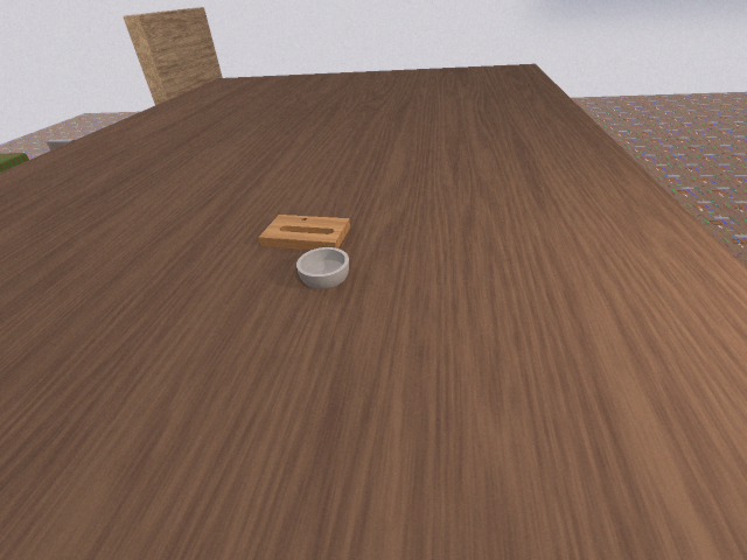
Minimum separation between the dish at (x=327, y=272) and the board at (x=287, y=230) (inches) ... 0.7 inches
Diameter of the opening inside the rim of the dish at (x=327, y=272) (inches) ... 1.7 inches
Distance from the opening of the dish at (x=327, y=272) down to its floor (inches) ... 0.5 inches
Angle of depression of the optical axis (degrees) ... 36°
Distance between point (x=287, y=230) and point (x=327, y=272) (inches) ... 4.0 inches
